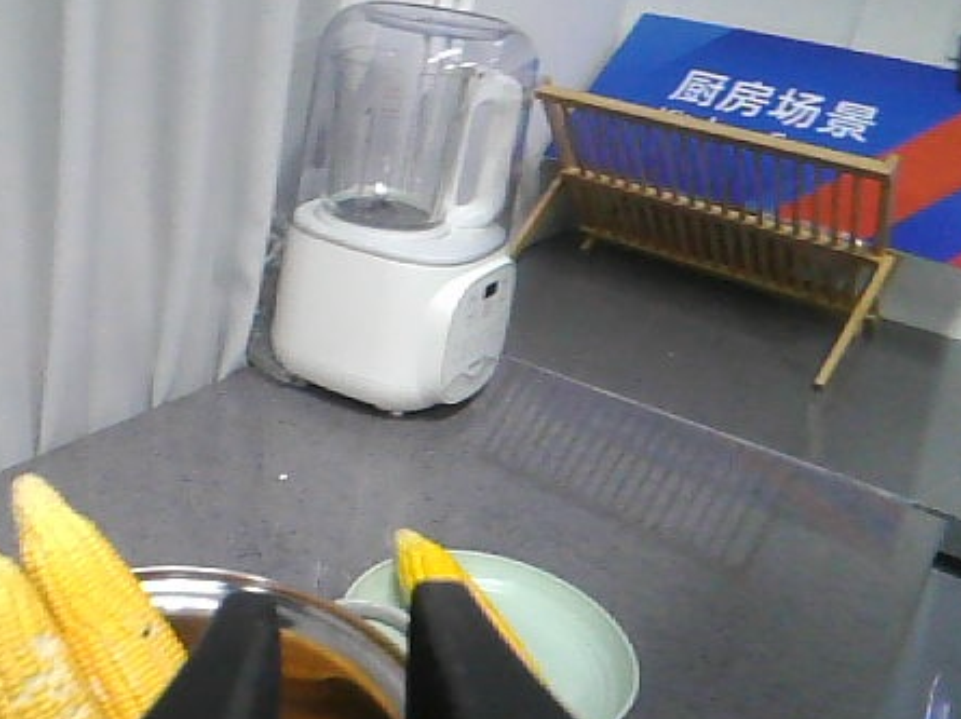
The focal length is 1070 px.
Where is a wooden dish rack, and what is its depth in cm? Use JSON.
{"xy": [789, 219], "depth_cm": 132.6}
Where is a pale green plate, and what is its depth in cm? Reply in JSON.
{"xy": [584, 650], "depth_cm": 74.1}
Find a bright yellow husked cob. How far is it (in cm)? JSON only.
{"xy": [420, 560], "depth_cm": 74.4}
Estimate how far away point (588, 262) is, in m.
1.58
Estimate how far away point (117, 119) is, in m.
0.84
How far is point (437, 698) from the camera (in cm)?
10.5
